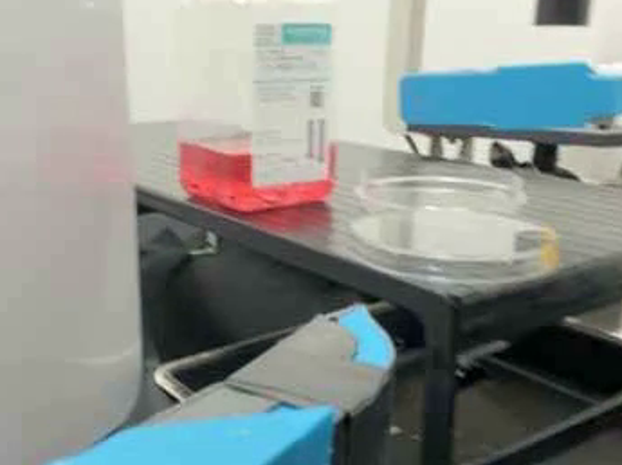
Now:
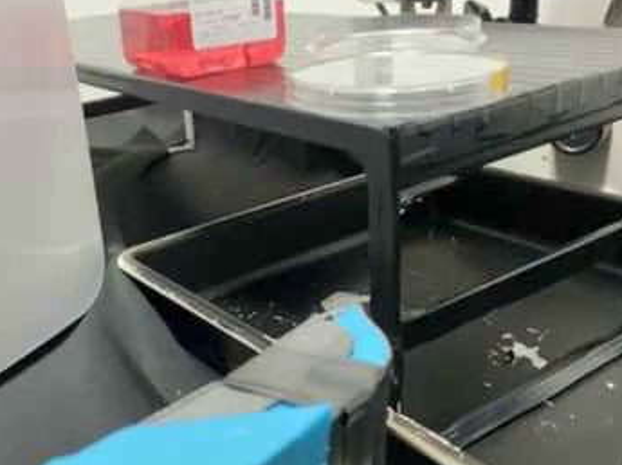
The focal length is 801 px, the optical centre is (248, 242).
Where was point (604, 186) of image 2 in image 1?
[621, 330]
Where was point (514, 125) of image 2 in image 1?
[562, 294]
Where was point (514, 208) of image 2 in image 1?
[536, 346]
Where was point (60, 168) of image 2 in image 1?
[110, 284]
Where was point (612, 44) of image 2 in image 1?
out of view
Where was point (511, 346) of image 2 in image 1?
out of view
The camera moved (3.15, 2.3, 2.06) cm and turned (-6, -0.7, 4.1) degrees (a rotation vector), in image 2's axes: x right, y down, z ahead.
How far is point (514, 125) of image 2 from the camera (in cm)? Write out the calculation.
In image 1: (562, 294)
Lens distortion: small
Without the rotation = (562, 294) rotated by (6, 0.7, -4.1) degrees = (573, 187)
Shift in y = 187 - 125 = 62 px
Pixels from centre = 187 - 242 = -55 px
Depth = (focal length × move down - pixels from centre × move ahead) / shift = (801 × 2.3 - (-55) × 2.06) / 62 = (1842.3 - (-113.3)) / 62 = 1955.6 / 62 = 31.5 cm
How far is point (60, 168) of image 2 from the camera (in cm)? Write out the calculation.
In image 1: (110, 284)
Lens distortion: small
Without the rotation = (110, 284) rotated by (6, 0.7, -4.1) degrees = (120, 210)
Shift in x = 120 - 60 = 60 px
Pixels from centre = 120 - 248 = -128 px
Depth = (focal length × move right - pixels from centre × move ahead) / shift = (801 × 3.15 - (-128) × 2.06) / 60 = (2523.15 - (-263.68)) / 60 = 2786.83 / 60 = 46.4 cm
